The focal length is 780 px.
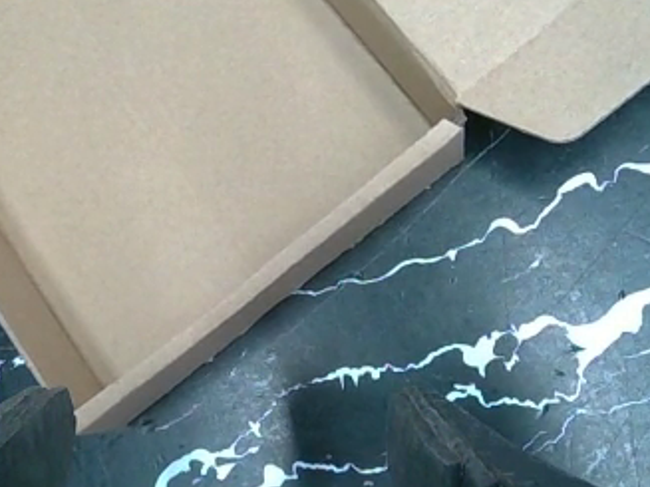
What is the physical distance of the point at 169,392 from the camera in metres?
0.23

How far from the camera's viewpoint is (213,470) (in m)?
0.23

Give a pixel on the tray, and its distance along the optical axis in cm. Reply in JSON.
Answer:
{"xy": [148, 92], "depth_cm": 25.1}

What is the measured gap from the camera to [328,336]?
0.23 meters

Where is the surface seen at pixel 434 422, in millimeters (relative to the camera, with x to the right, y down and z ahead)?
(16, 27, 118)

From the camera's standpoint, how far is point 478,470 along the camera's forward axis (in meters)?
0.10

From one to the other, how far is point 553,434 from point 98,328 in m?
0.14

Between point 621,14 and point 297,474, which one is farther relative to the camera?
point 297,474

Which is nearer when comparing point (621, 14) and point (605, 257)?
point (621, 14)

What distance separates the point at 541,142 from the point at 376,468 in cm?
10.2

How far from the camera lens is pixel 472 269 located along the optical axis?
0.22 meters

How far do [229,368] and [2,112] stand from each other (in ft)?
0.39

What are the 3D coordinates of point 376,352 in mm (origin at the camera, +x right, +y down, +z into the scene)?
(15, 32, 225)

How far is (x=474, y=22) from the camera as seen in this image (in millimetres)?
201

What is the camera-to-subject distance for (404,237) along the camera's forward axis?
0.23 meters

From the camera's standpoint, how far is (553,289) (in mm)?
218

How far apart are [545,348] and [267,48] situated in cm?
12.1
